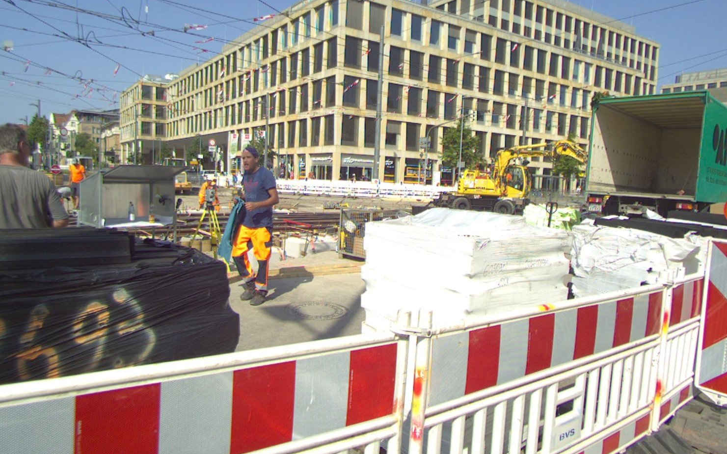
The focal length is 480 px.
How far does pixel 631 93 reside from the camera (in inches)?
512

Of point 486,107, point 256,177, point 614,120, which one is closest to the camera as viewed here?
point 256,177

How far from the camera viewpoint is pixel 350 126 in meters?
48.8

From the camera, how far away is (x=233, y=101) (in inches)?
2708

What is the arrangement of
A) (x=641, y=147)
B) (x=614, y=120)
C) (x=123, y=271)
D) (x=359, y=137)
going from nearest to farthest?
1. (x=123, y=271)
2. (x=614, y=120)
3. (x=641, y=147)
4. (x=359, y=137)

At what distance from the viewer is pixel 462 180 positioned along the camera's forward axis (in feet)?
96.9

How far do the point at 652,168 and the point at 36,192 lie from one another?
65.3 ft

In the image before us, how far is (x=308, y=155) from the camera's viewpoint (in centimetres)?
5209

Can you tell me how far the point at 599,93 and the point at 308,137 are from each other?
1605 inches

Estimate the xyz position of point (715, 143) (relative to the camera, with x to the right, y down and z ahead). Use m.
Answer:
(9.44, -2.17, 13.56)

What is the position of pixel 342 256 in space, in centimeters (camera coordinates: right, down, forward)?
(-41, 54, 928)

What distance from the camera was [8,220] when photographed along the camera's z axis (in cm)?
286

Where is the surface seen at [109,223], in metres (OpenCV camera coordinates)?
(-4.03, -0.05, 7.40)

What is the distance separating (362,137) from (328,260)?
42.1 meters

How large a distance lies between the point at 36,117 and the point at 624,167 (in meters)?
61.0

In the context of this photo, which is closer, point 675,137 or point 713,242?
point 713,242

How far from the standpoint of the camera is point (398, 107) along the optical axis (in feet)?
170

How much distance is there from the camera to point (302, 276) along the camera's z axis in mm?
7353

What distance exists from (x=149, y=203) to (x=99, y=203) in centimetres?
85

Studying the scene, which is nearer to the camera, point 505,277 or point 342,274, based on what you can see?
point 505,277

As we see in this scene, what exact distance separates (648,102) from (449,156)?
110 feet

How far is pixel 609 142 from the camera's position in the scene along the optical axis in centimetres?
1505

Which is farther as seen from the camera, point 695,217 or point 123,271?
point 123,271
